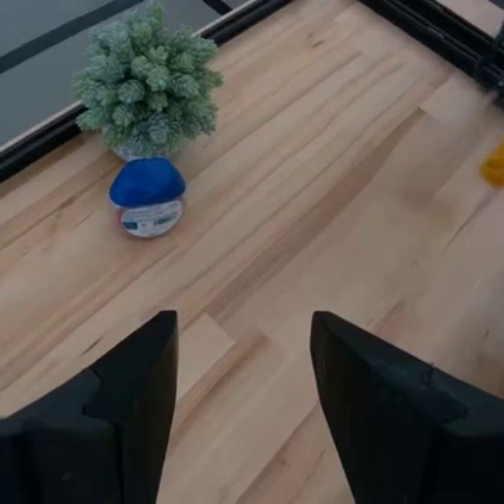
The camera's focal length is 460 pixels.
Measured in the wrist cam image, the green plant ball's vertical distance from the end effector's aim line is 2.5 inches up.
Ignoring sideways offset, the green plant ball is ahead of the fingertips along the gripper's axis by 13.4 inches.
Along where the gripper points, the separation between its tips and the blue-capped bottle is 12.1 inches.
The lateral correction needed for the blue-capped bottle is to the left.
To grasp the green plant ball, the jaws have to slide left.
